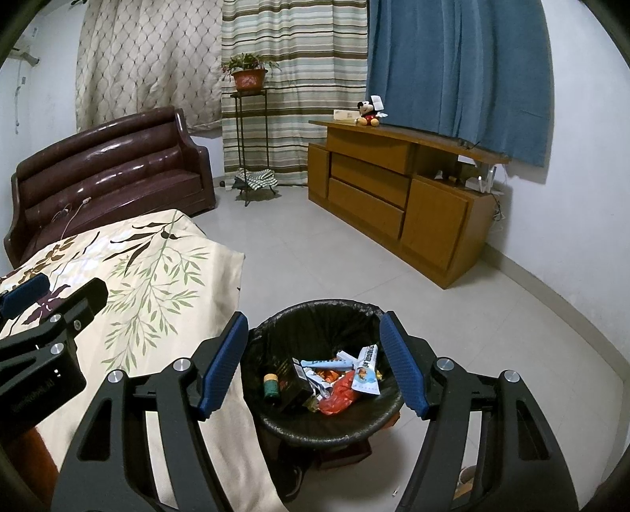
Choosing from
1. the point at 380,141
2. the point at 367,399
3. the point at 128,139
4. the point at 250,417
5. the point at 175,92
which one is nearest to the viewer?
the point at 250,417

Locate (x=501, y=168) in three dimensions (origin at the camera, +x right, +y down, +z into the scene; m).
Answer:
(1.121, -0.524, 1.085)

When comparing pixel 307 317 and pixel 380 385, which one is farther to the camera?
pixel 307 317

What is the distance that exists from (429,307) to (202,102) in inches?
100.21

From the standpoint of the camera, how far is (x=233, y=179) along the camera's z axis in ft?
7.469

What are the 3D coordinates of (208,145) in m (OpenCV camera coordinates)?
(-1.093, -1.131, 2.159)

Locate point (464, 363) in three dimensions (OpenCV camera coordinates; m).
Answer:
(0.596, 0.428, 0.779)

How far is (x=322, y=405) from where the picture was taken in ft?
1.010

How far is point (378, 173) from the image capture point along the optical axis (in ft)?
4.210

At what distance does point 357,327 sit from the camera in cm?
40.3

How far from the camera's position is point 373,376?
0.328 meters

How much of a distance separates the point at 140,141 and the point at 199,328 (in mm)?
2298

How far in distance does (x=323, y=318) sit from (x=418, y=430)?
21.75 inches

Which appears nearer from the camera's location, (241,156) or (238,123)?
(238,123)

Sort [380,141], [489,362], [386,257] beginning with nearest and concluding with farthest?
[489,362]
[380,141]
[386,257]

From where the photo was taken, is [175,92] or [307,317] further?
[175,92]

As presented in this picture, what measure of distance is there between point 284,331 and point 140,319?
23.6cm

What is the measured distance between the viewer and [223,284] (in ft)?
1.025

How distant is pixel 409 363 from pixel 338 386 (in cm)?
30.1

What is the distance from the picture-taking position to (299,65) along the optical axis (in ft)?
5.469

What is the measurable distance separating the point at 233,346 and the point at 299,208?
6.203ft

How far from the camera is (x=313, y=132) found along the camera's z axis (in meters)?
2.029

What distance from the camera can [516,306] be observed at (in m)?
1.000
